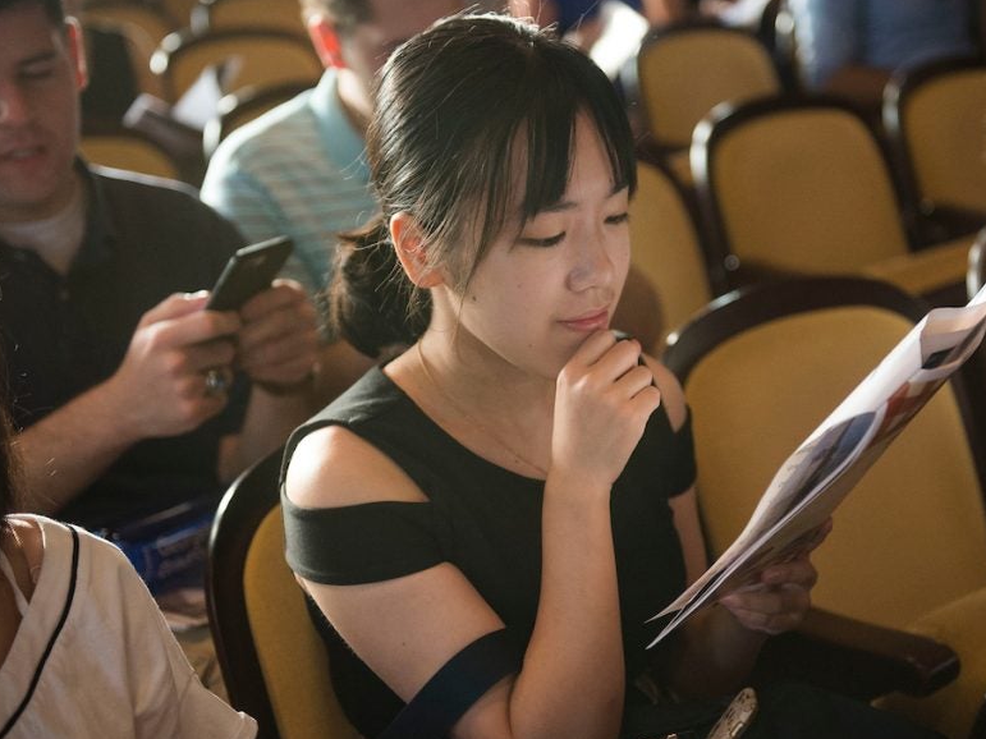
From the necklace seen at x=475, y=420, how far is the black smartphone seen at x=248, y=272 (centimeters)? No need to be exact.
Just about 25 cm.
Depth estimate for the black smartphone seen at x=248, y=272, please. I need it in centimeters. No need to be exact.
About 172 cm from the camera.
